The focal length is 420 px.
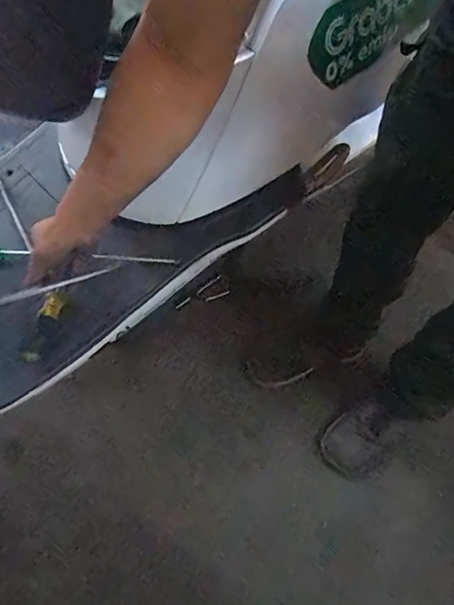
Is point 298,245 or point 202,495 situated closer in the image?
point 202,495

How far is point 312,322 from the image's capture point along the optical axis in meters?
0.946

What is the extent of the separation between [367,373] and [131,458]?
52.3 cm

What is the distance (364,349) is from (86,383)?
0.586 meters

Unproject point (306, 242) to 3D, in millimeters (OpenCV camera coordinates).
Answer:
(179, -135, 951)

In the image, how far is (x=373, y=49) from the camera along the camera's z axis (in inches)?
21.63

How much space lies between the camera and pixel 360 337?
2.988ft

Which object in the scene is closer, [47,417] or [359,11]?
[359,11]

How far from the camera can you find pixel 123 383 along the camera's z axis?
897 mm

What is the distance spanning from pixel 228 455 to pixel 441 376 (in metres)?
0.444

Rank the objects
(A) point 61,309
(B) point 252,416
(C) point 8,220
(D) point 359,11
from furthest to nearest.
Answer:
(B) point 252,416 → (C) point 8,220 → (A) point 61,309 → (D) point 359,11

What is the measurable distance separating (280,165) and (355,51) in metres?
0.173

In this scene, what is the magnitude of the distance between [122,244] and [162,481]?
517 millimetres

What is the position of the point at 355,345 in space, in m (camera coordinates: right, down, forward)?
(0.277, 0.093, 0.913)

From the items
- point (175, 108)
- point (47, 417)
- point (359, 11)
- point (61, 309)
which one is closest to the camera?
point (175, 108)

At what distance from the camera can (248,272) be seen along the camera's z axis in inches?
37.66

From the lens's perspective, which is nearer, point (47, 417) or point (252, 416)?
point (47, 417)

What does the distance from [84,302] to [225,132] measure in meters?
0.310

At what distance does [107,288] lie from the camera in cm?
62.5

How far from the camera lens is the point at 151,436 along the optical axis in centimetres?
89.1

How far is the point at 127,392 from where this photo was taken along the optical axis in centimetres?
89.7

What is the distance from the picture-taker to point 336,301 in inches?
36.81

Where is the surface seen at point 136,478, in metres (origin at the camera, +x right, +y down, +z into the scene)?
(-0.185, 0.359, 0.865)
